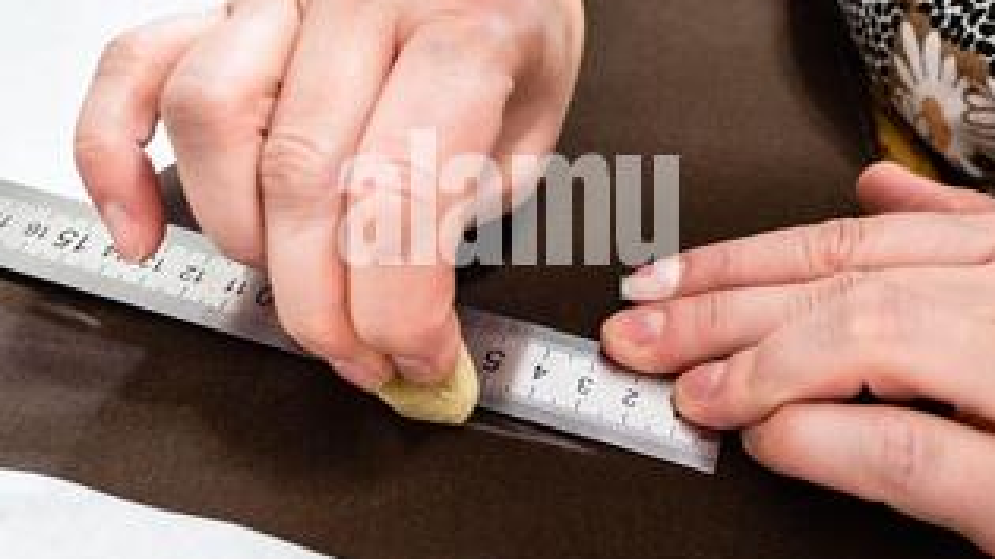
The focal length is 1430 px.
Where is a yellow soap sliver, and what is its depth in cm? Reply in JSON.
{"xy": [437, 396], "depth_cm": 31.3}
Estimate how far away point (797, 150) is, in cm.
38.3
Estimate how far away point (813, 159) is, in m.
0.381
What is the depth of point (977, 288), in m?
0.318
